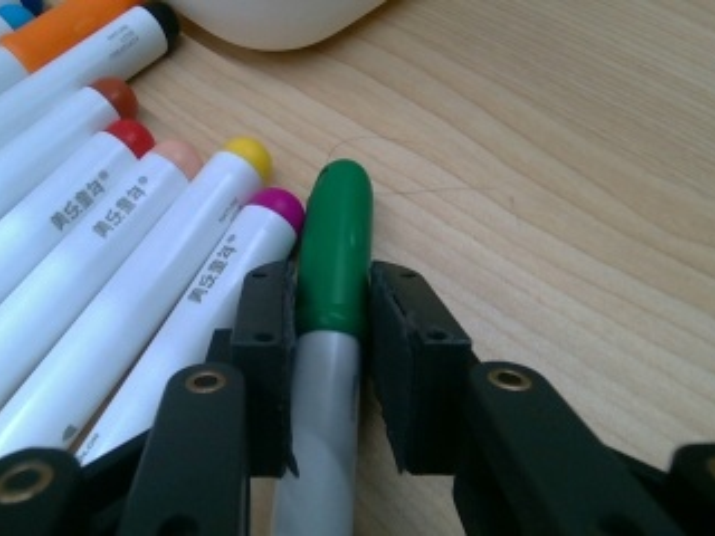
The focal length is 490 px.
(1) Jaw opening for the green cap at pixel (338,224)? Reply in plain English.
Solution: Width-wise, the green cap at pixel (338,224) comes in at 0.5in.
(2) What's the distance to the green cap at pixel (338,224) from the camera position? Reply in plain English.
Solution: Relative to the camera, the green cap at pixel (338,224) sits at a depth of 3.8in.
